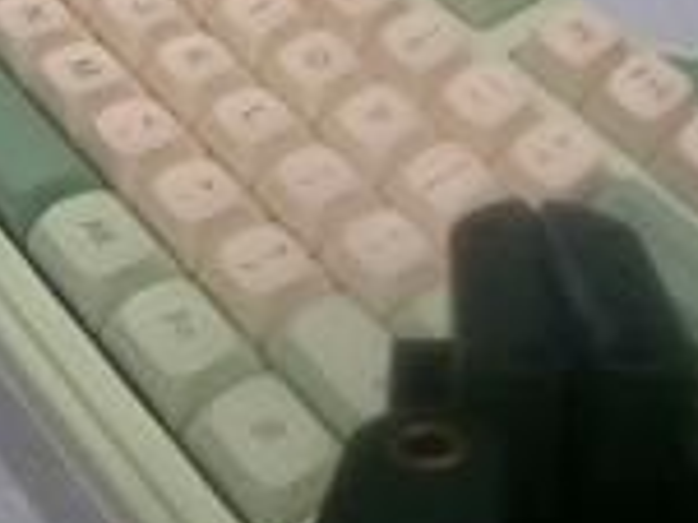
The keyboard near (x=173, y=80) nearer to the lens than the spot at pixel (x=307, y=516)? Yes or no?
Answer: No.
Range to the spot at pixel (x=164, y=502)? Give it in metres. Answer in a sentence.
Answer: The camera sees the spot at pixel (x=164, y=502) at a depth of 0.154 metres.
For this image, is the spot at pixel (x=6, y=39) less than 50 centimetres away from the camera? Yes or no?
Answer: Yes.
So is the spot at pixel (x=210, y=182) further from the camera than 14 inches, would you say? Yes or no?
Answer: No.
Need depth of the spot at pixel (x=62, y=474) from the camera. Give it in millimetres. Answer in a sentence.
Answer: The z-distance from the camera to the spot at pixel (x=62, y=474) is 178 millimetres.
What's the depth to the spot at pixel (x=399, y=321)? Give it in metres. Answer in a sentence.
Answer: Seen from the camera, the spot at pixel (x=399, y=321) lies at a depth of 0.168 metres.
